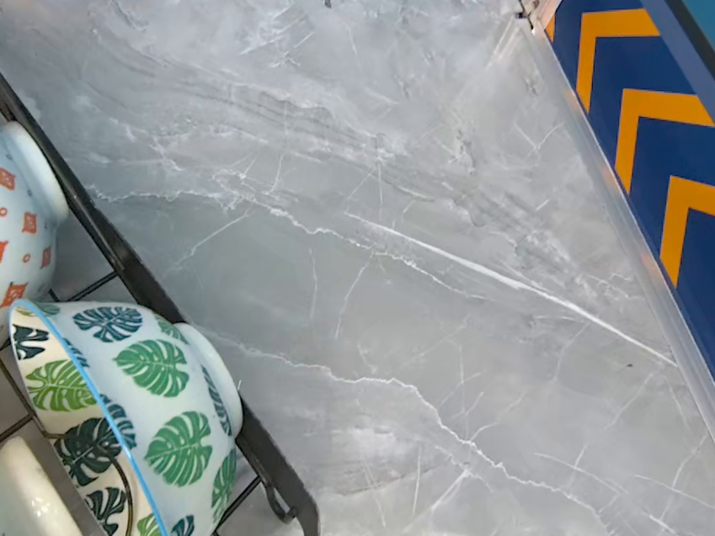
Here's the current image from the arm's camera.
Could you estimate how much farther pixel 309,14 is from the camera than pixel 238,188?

80mm

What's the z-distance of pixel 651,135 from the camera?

464mm

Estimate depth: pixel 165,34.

404mm

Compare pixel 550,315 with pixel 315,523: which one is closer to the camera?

pixel 315,523

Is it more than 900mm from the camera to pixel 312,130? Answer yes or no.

no

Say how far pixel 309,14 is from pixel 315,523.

354mm

